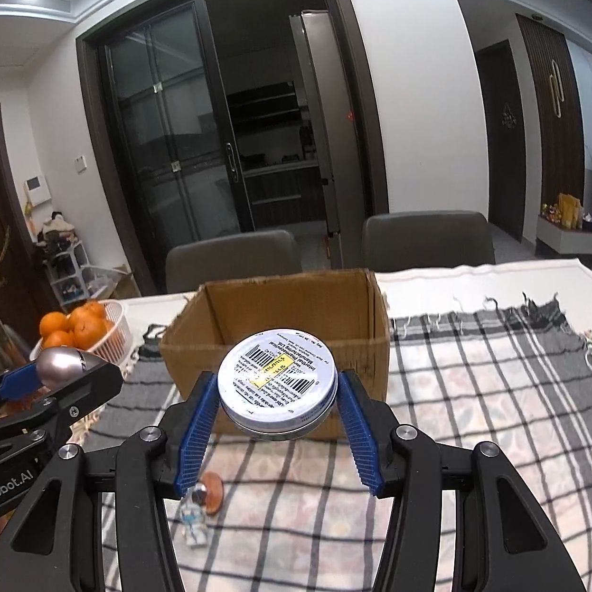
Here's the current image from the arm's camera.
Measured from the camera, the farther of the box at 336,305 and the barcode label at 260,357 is the box.
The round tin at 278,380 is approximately 1.8 inches in width.
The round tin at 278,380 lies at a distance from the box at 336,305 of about 11.1 inches.
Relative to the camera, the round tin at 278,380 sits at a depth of 4.3 inches.
